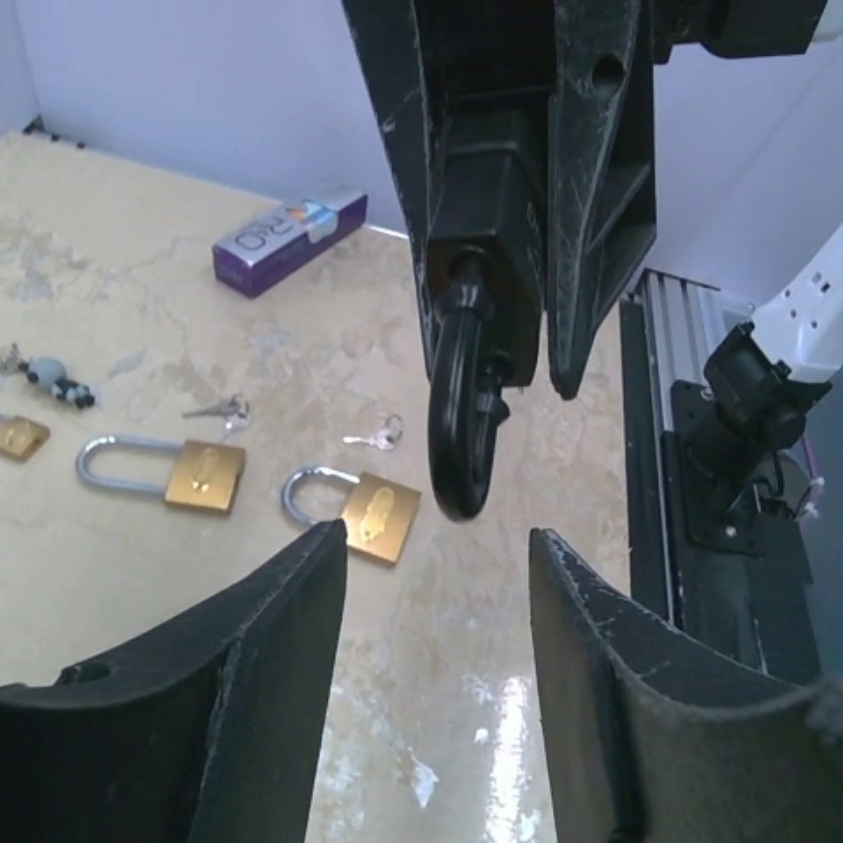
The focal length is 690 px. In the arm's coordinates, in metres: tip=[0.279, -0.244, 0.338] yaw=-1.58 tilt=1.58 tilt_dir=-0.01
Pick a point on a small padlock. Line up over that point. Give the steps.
Small padlock: pixel (206, 466)
Where the gripper would land: (435, 540)
Gap right in the image ~ -0.132 m
Gap up in the image ~ 0.239 m
Image right, in the arm's axes = (cos(yaw), sin(yaw)) = (cos(-1.58), sin(-1.58)) = (-0.009, -1.000)
Image up, in the arm's axes = (-sin(yaw), cos(yaw)) = (1.000, -0.009)
Move = gap right * image right + gap up * image up = -0.132 * (-0.009, -1.000) + 0.239 * (1.000, -0.009) = (0.240, 0.130) m
New position = tip + move = (0.279, -0.244) + (0.240, 0.130) = (0.519, -0.114) m
Length of the move = sqrt(0.240**2 + 0.130**2) = 0.273 m
Lined up already (within 0.02 m)? 0.273 >= 0.02, so no
